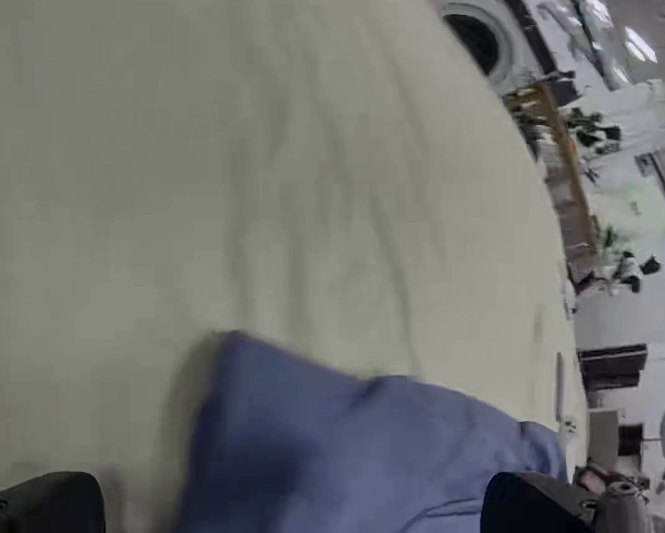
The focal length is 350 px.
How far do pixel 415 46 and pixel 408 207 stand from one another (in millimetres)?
347

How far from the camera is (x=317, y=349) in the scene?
7.56 inches

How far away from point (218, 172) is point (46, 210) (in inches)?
3.32

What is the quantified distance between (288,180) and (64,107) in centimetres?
12.6

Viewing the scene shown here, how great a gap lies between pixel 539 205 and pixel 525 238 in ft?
1.306

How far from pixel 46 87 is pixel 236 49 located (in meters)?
0.122

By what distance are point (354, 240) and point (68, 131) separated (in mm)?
180

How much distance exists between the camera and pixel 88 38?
4.77 inches

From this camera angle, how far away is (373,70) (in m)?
0.333

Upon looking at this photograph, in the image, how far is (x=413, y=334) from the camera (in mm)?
276

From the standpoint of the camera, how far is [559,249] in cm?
118.6

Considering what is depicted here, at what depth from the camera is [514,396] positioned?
0.480m

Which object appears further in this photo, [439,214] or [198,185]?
[439,214]

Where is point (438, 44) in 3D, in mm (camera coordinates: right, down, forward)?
(227, -457, 627)

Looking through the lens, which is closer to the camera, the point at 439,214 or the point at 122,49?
the point at 122,49

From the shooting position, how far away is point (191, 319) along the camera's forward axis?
5.49 inches

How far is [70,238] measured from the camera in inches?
4.21

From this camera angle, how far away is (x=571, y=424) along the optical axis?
709mm

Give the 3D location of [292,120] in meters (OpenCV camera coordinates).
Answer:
(-0.024, -0.095, 0.217)

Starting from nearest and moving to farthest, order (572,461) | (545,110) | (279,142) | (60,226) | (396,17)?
1. (60,226)
2. (279,142)
3. (396,17)
4. (572,461)
5. (545,110)

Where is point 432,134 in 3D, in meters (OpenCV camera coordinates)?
(0.124, -0.163, 0.410)

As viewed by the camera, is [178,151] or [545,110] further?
[545,110]

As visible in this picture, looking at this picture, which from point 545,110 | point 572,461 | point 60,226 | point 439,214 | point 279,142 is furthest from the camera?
point 545,110
